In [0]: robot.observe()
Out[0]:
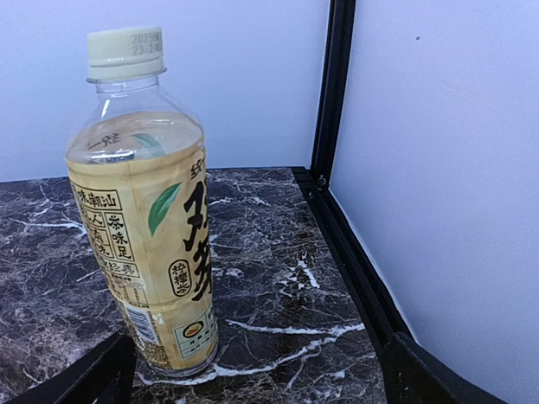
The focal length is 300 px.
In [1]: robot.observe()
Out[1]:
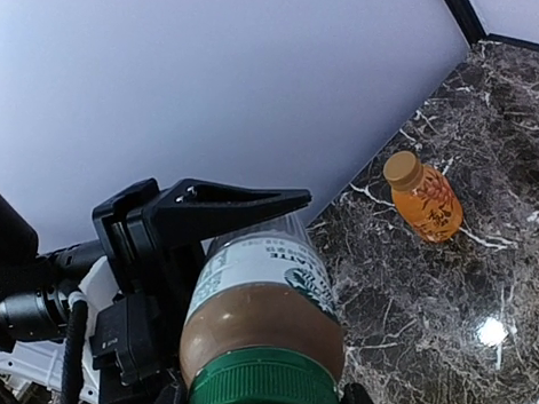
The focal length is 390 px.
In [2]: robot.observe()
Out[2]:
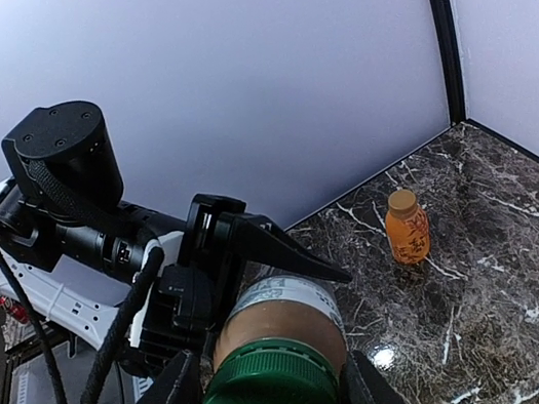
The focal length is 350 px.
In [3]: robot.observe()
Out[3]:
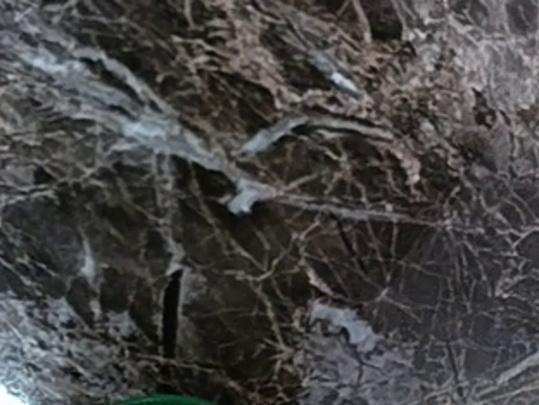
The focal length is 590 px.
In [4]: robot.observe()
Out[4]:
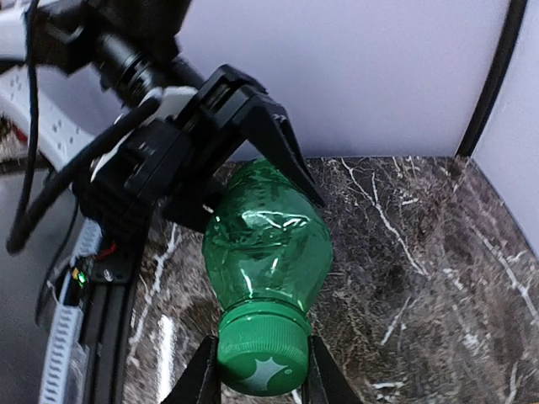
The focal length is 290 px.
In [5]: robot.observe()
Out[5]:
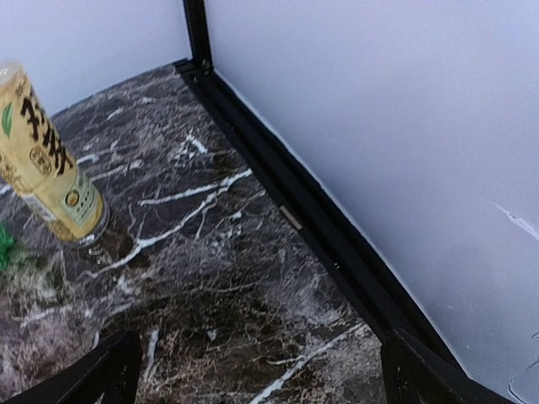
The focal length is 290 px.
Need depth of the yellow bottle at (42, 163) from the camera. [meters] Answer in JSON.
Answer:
{"result_m": 0.167}
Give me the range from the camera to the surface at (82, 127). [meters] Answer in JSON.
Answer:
{"result_m": 0.349}
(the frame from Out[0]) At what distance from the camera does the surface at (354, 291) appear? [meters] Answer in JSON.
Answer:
{"result_m": 0.267}
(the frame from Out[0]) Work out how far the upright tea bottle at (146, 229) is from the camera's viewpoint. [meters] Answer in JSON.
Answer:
{"result_m": 0.109}
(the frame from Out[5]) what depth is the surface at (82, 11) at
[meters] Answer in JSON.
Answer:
{"result_m": 0.321}
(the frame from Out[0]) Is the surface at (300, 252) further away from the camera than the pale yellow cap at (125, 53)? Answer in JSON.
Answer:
{"result": true}
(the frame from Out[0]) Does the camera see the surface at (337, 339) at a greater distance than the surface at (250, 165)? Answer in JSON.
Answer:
{"result": false}
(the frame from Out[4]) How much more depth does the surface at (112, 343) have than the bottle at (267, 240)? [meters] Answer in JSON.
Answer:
{"result_m": 0.191}
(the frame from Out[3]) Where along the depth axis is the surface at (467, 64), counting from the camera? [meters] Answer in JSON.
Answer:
{"result_m": 0.101}
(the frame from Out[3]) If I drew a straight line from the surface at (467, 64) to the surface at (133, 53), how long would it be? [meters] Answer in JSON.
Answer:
{"result_m": 0.059}
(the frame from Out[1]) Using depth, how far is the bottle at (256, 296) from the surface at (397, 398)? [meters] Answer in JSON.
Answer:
{"result_m": 0.344}
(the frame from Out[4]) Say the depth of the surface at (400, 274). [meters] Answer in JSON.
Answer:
{"result_m": 0.378}
